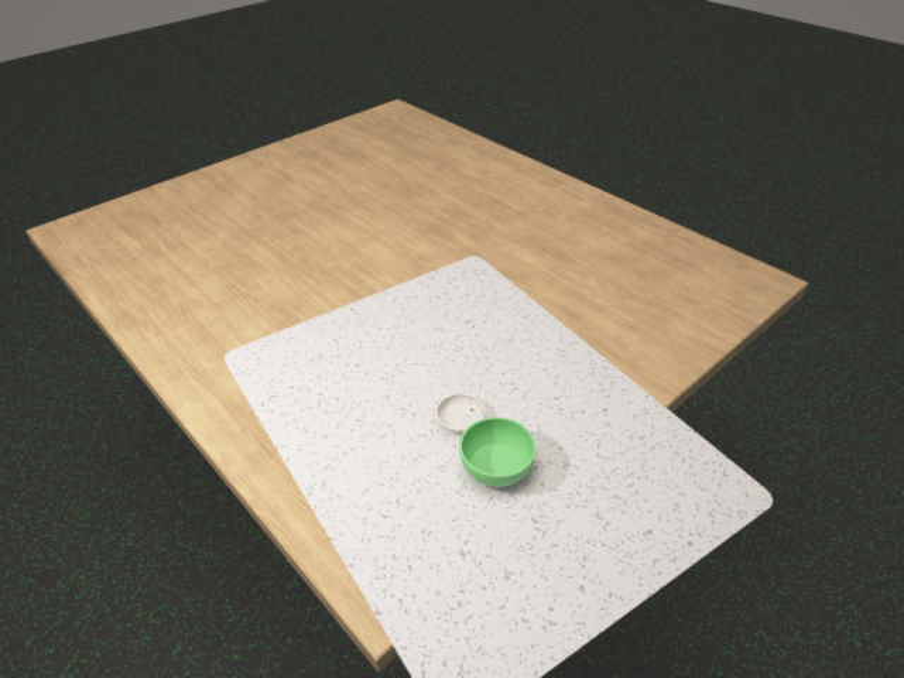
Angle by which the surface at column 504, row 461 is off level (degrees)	0°
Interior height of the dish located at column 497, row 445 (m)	0.032 m
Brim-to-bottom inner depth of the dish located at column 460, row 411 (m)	0.010 m
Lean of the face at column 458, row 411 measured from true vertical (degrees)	90°
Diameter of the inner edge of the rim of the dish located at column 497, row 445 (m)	0.081 m
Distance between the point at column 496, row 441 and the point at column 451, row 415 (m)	0.069 m
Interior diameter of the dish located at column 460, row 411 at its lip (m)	0.056 m
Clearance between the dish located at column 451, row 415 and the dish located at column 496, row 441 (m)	0.013 m
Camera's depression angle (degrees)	41°
